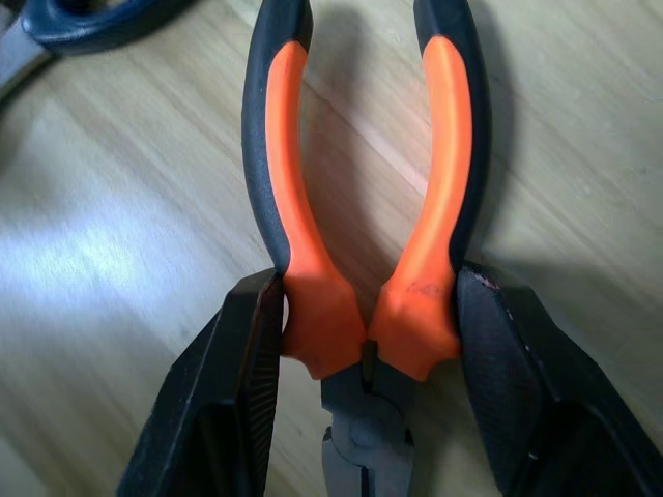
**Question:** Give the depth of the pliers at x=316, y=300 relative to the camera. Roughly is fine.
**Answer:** 4 inches

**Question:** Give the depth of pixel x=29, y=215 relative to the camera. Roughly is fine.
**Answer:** 5 inches

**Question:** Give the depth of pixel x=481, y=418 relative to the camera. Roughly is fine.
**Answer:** 3 inches

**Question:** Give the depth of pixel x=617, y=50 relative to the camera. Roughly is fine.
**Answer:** 4 inches

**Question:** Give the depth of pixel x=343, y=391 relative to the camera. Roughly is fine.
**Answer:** 4 inches

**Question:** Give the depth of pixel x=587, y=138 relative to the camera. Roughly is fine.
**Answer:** 4 inches

